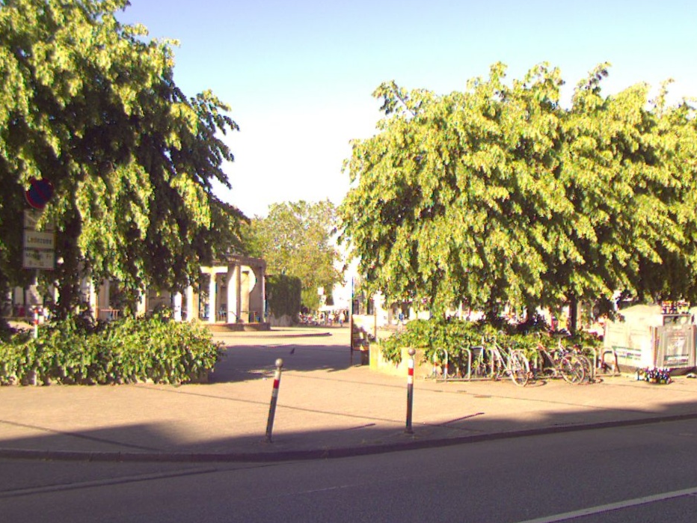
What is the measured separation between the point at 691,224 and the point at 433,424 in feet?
39.7

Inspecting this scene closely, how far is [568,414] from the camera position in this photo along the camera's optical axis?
36.3 ft

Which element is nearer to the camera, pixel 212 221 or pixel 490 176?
pixel 212 221

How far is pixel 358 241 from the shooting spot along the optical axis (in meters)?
17.2

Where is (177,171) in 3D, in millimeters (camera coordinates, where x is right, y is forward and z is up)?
(-3211, 13702, 1610)

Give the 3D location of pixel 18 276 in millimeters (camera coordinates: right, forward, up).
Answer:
(-6510, 14167, -278)

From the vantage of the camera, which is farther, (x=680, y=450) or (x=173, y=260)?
(x=173, y=260)

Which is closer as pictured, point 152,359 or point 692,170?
point 152,359

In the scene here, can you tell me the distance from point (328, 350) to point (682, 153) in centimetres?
1070

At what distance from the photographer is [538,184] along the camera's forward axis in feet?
52.7

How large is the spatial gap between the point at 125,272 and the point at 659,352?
12.1 meters

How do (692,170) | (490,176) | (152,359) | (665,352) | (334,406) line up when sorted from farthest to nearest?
(692,170) → (665,352) → (490,176) → (152,359) → (334,406)

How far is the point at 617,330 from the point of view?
1789 centimetres

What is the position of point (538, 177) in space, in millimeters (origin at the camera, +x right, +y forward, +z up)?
(4148, 16503, 1755)

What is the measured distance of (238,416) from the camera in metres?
9.95

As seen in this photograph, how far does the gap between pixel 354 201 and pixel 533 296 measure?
468cm

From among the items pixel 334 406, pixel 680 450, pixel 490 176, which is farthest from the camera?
pixel 490 176

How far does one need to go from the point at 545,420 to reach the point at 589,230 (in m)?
8.55

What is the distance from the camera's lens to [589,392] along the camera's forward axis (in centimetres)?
1369

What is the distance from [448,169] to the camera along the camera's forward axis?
16.0 m

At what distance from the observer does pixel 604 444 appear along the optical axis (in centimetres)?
881

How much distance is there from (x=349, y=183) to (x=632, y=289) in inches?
377

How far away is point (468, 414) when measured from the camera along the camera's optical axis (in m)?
10.6
